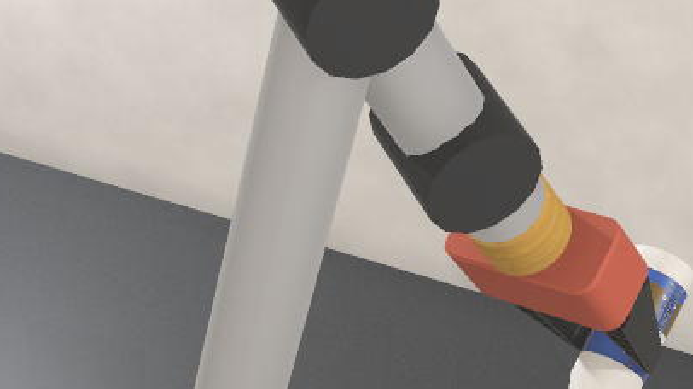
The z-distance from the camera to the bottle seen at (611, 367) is 47.8 inches.
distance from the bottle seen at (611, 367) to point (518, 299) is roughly 4.1 inches
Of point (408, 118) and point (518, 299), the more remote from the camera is point (518, 299).
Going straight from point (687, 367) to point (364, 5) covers 34.7 inches.
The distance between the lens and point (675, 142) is 60.4 inches.
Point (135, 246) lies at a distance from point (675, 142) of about 21.2 inches.
